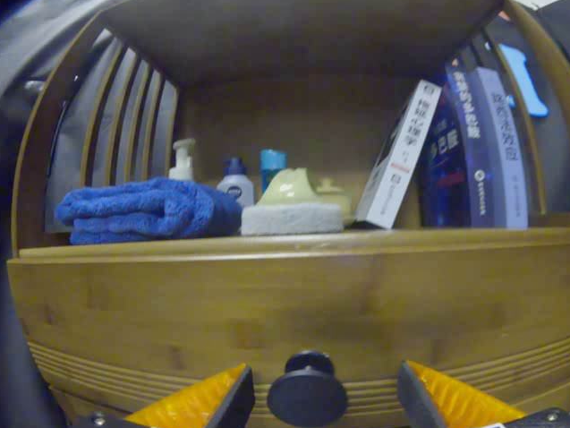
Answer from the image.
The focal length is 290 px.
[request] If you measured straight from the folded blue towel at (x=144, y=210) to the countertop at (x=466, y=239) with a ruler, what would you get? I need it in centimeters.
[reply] approximately 25.4cm
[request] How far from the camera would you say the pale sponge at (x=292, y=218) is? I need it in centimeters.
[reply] approximately 20.2cm
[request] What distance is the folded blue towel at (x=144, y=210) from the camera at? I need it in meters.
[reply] approximately 0.242m
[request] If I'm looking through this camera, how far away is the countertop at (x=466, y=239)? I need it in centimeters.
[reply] approximately 15.9cm
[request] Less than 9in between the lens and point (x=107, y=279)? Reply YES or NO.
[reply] YES
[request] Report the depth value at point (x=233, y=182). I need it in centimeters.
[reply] approximately 46.7cm
